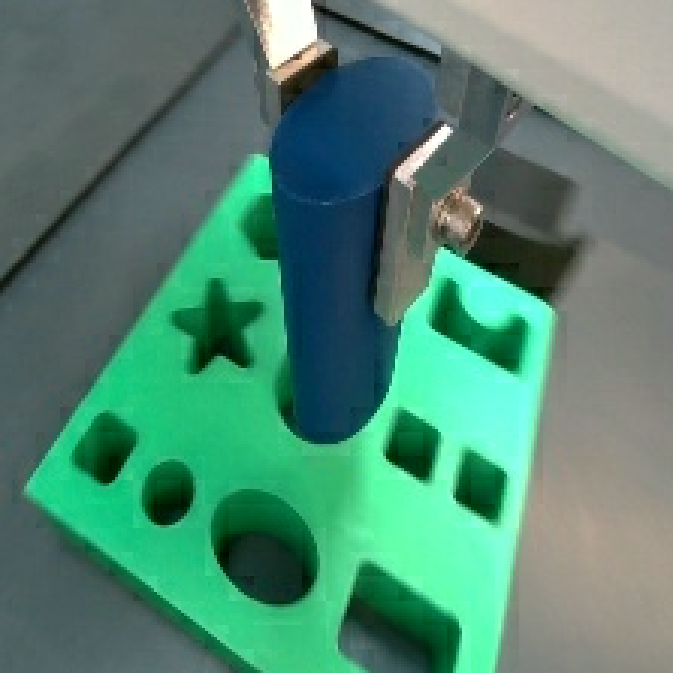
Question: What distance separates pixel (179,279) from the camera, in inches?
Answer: 11.7 inches

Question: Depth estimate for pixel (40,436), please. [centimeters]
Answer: 29.1 centimeters

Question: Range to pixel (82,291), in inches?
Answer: 13.6 inches

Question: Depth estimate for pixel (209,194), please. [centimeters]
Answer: 40.5 centimeters

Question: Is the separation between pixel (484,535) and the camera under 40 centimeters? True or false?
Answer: true

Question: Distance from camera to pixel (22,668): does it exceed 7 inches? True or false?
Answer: true

